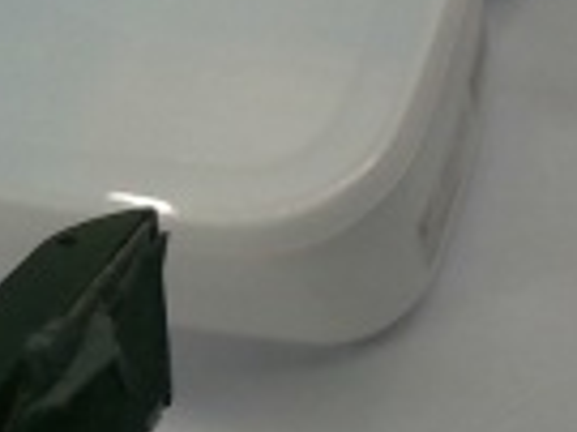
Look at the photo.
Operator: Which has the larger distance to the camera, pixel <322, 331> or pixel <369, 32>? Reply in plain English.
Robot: My answer is pixel <322, 331>.
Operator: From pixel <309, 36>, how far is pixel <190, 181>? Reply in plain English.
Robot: Roughly 4.0 centimetres in a straight line.
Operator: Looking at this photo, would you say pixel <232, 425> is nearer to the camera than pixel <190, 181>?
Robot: Nope.
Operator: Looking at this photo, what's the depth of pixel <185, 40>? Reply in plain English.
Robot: Its depth is about 19.7 centimetres.
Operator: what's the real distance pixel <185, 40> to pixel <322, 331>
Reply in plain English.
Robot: 7.1 centimetres or so.
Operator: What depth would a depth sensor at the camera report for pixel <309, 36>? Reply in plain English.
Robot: 18.9 centimetres or so.
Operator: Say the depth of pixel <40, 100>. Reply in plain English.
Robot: About 20.0 centimetres from the camera.
